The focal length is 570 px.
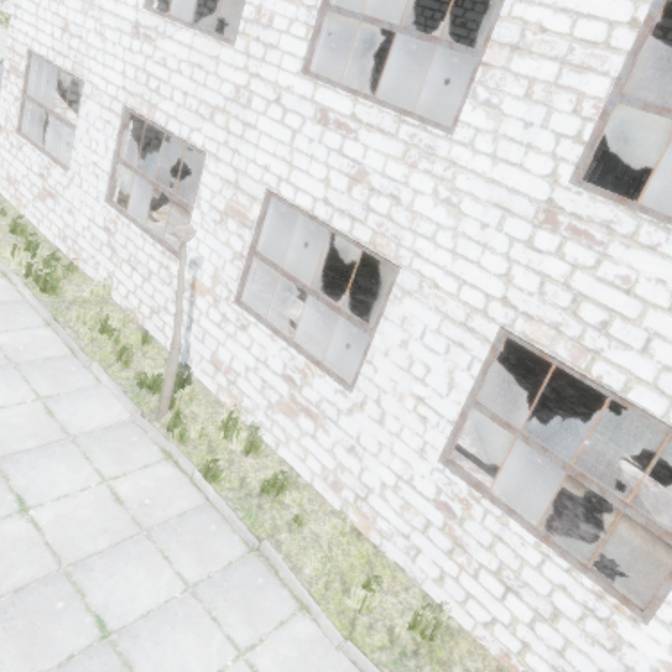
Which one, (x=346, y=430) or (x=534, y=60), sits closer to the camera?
(x=534, y=60)

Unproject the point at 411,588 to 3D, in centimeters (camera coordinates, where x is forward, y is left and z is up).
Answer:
(828, -108, -344)

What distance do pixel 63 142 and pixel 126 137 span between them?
18.9ft

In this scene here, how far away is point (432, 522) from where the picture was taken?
8.04m

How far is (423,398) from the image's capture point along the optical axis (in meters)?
7.83

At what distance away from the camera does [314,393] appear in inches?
360

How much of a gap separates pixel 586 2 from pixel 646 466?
34.2 ft

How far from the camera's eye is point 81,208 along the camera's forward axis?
13.0 metres

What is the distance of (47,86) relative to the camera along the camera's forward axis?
15.3 metres

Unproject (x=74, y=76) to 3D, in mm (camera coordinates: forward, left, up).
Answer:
(12562, 5755, 5791)

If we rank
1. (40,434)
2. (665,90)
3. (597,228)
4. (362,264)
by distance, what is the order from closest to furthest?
(597,228)
(40,434)
(665,90)
(362,264)

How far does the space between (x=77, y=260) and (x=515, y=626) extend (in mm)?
11362

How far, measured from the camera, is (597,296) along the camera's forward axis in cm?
614

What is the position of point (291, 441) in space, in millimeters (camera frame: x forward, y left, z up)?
(9624, 691, -1669)

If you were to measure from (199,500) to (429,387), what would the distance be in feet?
11.8

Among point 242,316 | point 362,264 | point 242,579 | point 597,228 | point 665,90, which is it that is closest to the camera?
point 597,228

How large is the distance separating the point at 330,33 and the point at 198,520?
56.3 feet

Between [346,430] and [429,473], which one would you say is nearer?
[429,473]

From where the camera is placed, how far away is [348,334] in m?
13.8

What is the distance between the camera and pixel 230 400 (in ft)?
34.4

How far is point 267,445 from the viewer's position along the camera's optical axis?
999 cm

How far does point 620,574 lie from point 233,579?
19.9ft

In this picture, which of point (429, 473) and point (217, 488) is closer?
point (429, 473)
